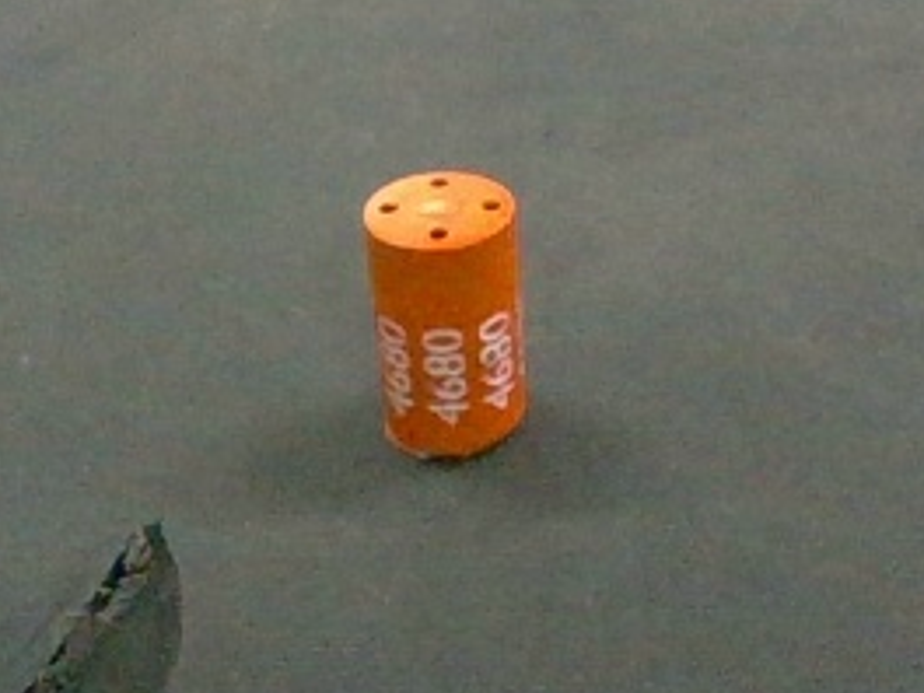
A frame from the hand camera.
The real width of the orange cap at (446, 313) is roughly 1.7 in.
